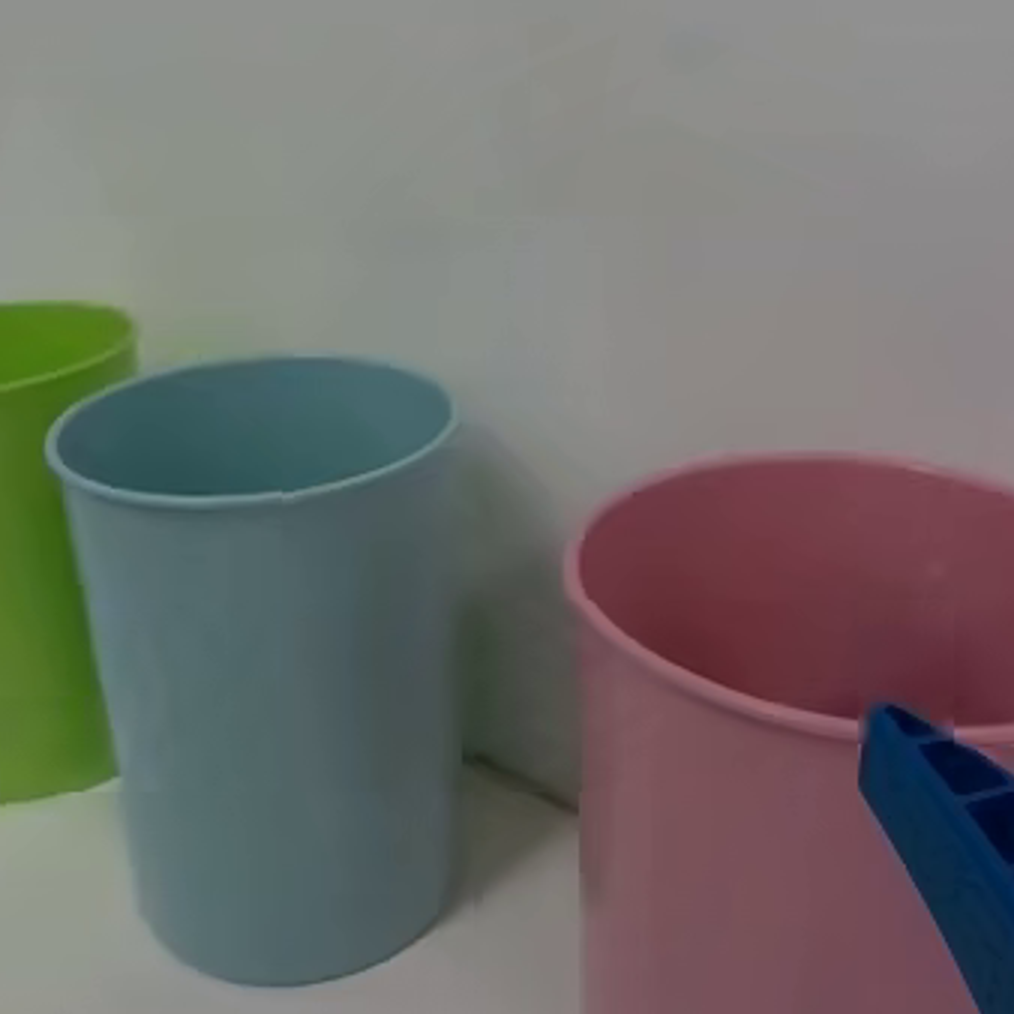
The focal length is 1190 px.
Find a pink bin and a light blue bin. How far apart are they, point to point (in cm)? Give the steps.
Pink bin: pixel (820, 889), depth: about 28.8 cm
Light blue bin: pixel (280, 679), depth: about 42.9 cm
Gap in the image plane: about 15.0 cm
Depth gap = 42.9 - 28.8 = 14.1 cm
Total distance = sqrt(gap in the image plane^2 + depth gap^2) = sqrt(15.0^2 + 14.1^2) = 20.6 cm
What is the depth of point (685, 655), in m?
0.420
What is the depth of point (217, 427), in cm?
54.5
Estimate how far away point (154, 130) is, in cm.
62.7
